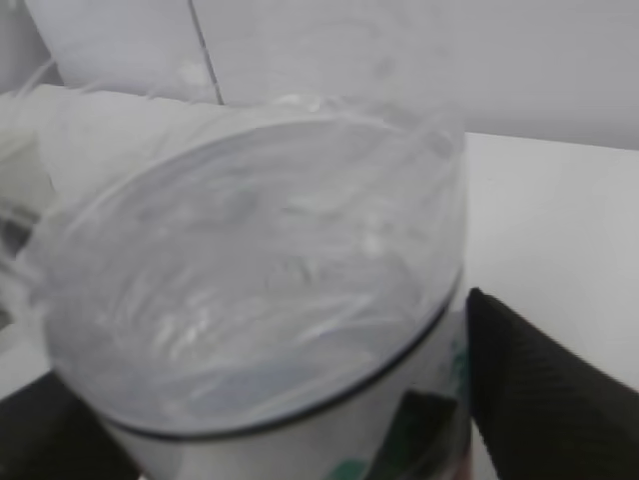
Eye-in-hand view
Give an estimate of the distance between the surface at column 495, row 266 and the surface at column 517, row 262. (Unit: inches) 0.4 in.
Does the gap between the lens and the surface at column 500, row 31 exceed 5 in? Yes.
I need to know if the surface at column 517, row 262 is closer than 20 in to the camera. Yes.
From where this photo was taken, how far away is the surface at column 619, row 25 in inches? 10.8 in.
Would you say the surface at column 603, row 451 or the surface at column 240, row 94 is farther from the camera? The surface at column 240, row 94.
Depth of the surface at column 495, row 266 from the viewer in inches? 9.6 in.
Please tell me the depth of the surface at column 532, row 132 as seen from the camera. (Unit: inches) 13.4 in.
